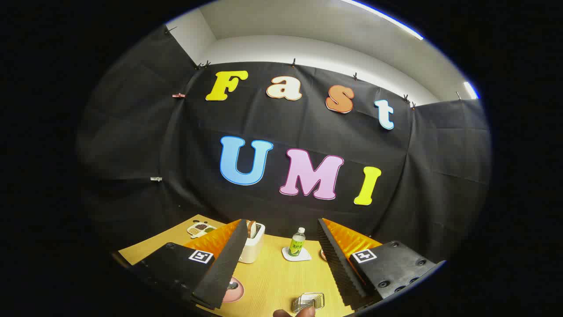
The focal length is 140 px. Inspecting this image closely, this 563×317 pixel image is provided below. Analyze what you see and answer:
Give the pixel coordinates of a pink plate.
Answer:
(235, 291)

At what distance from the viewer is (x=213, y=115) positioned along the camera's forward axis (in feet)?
2.819

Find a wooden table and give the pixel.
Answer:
(272, 278)

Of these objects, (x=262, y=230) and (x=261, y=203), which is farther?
(x=261, y=203)

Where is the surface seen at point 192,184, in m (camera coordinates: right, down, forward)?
(-0.670, 0.165, 0.887)

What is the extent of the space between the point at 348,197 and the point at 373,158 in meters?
0.337

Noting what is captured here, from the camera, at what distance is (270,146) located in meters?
0.844

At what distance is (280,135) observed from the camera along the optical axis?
0.841 meters

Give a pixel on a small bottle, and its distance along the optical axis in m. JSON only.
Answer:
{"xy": [297, 241], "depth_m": 0.574}

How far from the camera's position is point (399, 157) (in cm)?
80.1

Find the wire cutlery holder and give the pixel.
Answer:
[308,302]

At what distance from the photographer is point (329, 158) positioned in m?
0.824

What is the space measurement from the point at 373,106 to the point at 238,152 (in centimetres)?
100.5

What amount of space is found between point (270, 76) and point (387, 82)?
1.013 meters

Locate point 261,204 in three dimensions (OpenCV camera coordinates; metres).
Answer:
(-0.148, 0.284, 0.862)

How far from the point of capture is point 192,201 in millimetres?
910

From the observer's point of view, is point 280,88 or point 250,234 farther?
point 280,88

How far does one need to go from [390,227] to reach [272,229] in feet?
2.932

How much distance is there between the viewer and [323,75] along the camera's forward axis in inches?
32.23

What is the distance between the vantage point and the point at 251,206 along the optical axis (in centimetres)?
86.7

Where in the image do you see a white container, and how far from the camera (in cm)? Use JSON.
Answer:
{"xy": [251, 246], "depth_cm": 47.4}
